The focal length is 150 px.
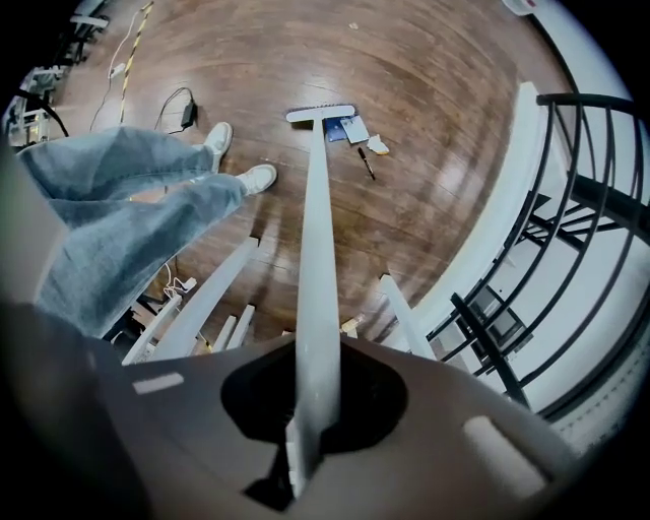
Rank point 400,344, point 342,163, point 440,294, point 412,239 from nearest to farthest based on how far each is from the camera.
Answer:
point 342,163, point 412,239, point 440,294, point 400,344

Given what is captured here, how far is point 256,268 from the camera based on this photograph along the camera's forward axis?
31.39 inches

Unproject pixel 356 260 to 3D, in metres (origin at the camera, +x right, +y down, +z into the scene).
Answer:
(0.178, 0.018, 0.769)

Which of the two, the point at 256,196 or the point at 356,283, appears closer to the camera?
the point at 256,196

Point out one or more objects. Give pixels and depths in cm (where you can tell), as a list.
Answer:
- packet [337, 129]: 47.5 cm
- white broom handle [314, 285]

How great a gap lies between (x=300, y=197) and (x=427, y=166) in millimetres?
567

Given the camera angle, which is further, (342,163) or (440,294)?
(440,294)

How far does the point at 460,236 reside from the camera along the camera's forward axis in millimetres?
682

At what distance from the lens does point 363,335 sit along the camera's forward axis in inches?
44.57

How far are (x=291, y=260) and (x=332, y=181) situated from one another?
0.423 metres

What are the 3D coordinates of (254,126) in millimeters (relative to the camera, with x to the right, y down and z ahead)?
(-265, -512, 462)

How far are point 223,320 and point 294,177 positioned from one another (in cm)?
117.7

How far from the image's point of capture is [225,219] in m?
0.658

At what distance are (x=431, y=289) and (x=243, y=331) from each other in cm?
121.2

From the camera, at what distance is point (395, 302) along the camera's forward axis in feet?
2.147

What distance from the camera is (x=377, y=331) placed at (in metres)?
1.106

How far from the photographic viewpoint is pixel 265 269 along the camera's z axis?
80.1cm

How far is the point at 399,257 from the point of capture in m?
0.758
